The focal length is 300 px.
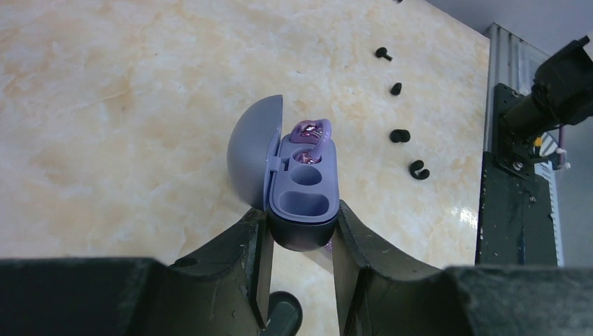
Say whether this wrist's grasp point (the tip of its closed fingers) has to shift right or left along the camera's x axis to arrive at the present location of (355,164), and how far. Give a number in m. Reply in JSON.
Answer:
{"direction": "right", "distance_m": 0.067}

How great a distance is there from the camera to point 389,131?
16.57 inches

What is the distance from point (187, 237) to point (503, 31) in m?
0.776

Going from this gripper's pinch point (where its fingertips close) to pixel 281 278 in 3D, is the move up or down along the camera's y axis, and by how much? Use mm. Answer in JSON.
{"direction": "down", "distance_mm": 86}

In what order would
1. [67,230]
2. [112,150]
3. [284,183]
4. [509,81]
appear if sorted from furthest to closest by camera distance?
[509,81]
[112,150]
[67,230]
[284,183]

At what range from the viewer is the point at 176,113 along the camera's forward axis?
1.094ft

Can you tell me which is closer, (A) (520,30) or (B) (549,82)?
(B) (549,82)

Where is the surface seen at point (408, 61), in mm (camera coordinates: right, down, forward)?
(181, -179, 509)

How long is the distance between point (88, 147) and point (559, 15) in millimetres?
863

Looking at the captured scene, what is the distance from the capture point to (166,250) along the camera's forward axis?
26.9 cm

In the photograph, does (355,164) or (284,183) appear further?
(355,164)

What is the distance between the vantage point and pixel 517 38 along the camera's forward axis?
67.2 cm

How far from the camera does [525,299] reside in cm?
3.1

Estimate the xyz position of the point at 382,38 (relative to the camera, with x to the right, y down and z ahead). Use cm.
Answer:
(14.1, -22.4, 51.9)

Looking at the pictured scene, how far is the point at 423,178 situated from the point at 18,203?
1.383ft

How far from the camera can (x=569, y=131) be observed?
55.8 cm

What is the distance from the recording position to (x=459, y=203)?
0.400 m

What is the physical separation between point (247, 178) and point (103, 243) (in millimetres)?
219

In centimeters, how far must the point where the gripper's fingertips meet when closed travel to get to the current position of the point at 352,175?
22.7

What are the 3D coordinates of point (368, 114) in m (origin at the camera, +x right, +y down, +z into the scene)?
(0.095, -0.075, 0.424)

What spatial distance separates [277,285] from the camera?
0.284 m

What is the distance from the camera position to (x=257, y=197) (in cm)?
11.1

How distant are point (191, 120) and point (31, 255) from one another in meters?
0.182

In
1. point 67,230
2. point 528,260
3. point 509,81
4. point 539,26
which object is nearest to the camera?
point 67,230

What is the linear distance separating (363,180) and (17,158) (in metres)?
0.345

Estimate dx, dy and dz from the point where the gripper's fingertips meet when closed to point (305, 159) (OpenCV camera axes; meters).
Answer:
(0.002, -0.023, -0.019)

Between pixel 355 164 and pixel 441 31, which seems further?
pixel 441 31
